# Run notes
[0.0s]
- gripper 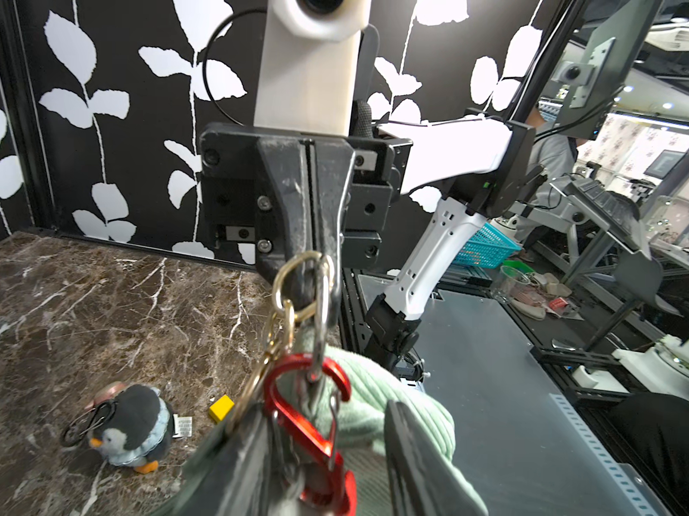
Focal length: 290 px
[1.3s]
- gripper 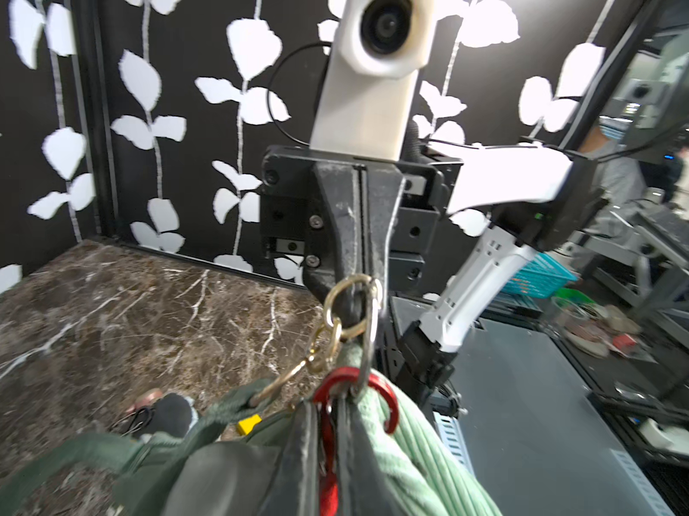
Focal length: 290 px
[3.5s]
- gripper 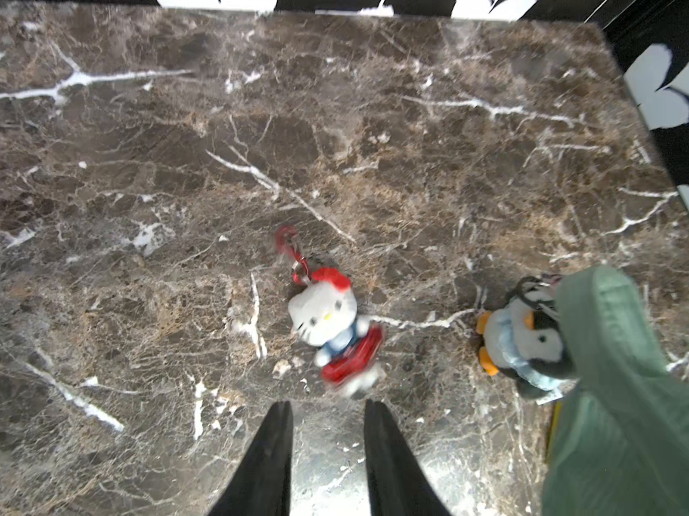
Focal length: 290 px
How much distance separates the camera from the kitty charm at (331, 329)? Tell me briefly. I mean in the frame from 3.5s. Estimated at 24.1 centimeters.
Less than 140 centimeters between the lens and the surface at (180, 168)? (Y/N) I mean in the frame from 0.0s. Y
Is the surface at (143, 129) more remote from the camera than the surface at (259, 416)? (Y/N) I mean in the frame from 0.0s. Y
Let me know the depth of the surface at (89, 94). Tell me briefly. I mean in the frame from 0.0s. I'd say 55.5 centimeters.
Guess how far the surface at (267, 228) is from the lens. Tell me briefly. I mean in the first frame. It's about 13.6 centimeters away.
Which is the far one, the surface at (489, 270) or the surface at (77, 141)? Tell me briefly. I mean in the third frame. That's the surface at (489, 270).
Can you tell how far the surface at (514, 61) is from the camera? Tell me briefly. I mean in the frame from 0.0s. The depth is 65.5 centimeters.
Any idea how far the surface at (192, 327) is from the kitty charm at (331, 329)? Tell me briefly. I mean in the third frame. roughly 11.8 centimeters
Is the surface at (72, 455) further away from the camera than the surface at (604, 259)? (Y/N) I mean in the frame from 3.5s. N
